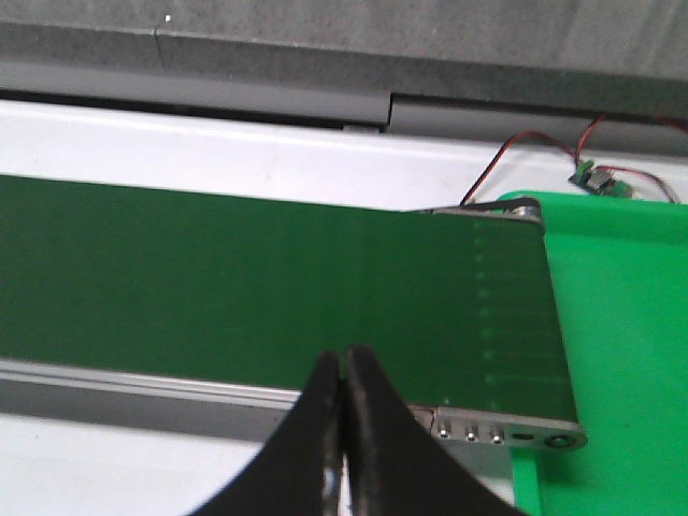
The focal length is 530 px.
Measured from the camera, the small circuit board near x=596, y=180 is fifty-one centimetres away.
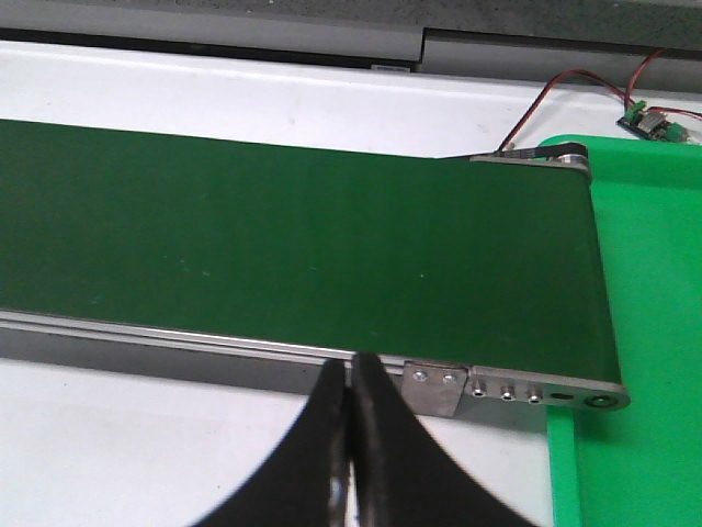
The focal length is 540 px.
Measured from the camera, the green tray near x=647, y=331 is thirty-seven centimetres away.
